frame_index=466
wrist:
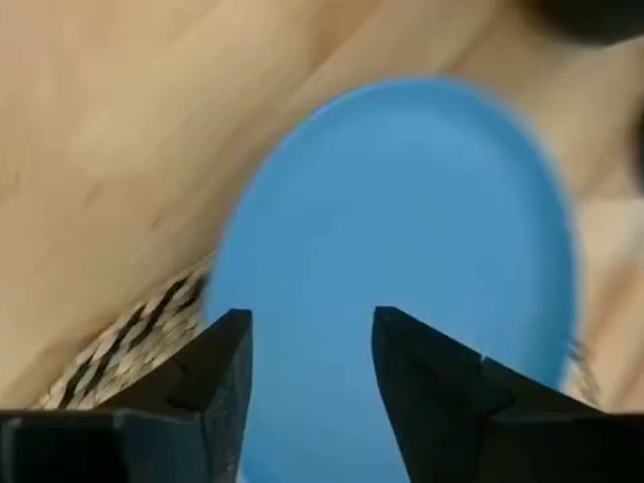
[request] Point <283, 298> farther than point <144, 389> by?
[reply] approximately 4.7 in
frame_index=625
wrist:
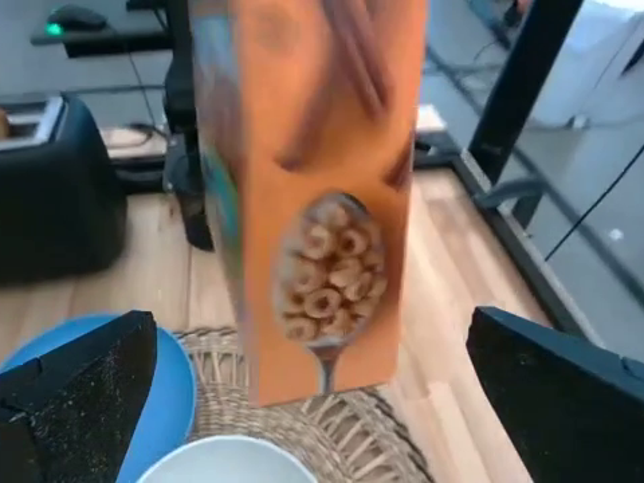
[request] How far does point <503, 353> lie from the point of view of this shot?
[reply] approximately 3.8 in
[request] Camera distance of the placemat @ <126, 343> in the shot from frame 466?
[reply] approximately 6.3 in
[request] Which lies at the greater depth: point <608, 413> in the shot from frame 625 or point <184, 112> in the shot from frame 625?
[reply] point <184, 112> in the shot from frame 625
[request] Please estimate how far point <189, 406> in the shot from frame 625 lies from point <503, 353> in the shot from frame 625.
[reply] approximately 12.9 in
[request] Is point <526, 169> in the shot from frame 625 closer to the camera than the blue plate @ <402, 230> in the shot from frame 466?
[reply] no
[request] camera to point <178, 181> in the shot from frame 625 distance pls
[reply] approximately 23.1 in
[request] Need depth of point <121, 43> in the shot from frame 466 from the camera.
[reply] approximately 5.9 in
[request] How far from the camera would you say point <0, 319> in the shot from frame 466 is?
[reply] approximately 5.4 in
